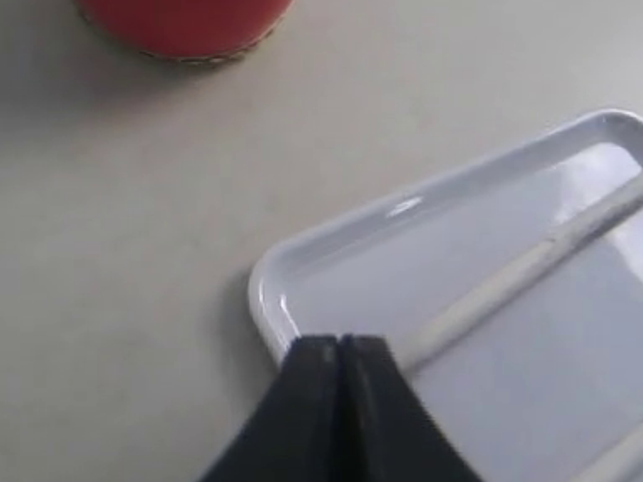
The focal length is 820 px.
The spot at x=129, y=276 lies at roughly 0.380 m from the camera.
Taking depth into account, the spot at x=318, y=400 and the spot at x=379, y=302 are 0.294 m apart.
The distance from the camera to the spot at x=580, y=218 comes out to 0.426 m.
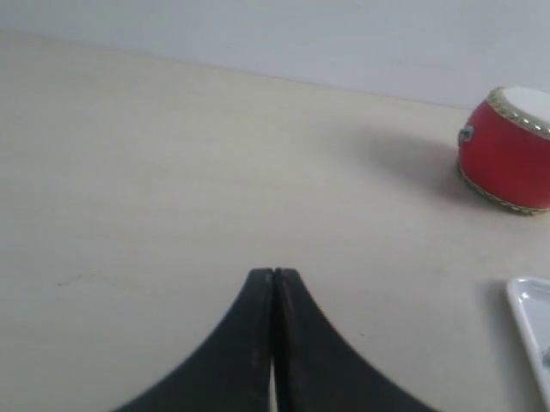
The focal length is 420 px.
The spot at x=302, y=221 lies at roughly 0.398 m from the camera.
Taking depth into account, the spot at x=302, y=221 and the spot at x=309, y=51 are 0.339 m apart.
The distance from the camera to the spot at x=331, y=25 comes out to 0.614 m.
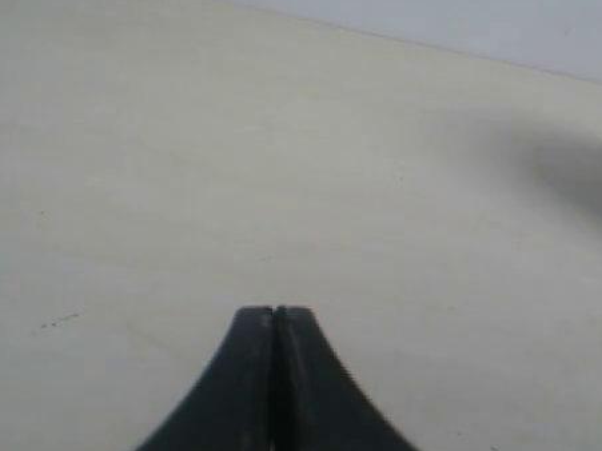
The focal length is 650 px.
The spot at x=581, y=168 lies at roughly 0.526 m from the camera.
Taking depth into account, the spot at x=354, y=10 and the spot at x=597, y=324 are 0.387 m apart.
The distance from the camera to the spot at x=226, y=60 comes out to 0.551 m.
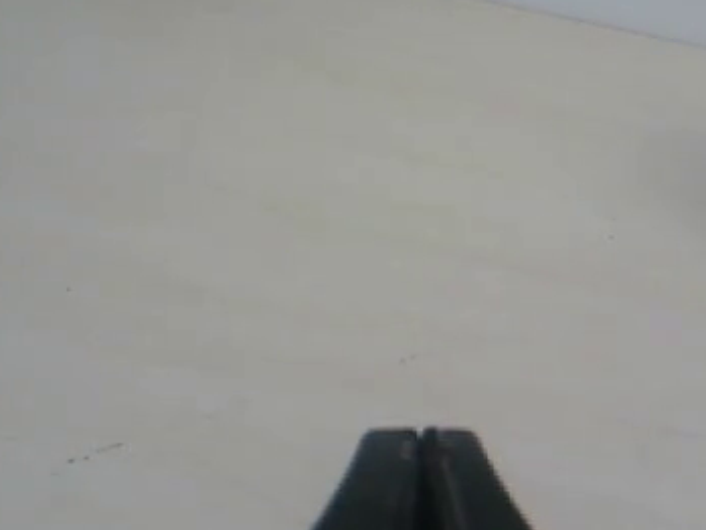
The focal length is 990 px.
The spot at x=124, y=415 lies at roughly 0.340 m from the camera.
Taking depth into account, the spot at x=577, y=193 and the spot at x=490, y=359 are 0.135 m apart.
The distance from the camera to the spot at x=367, y=69 comes out to 0.553 m.
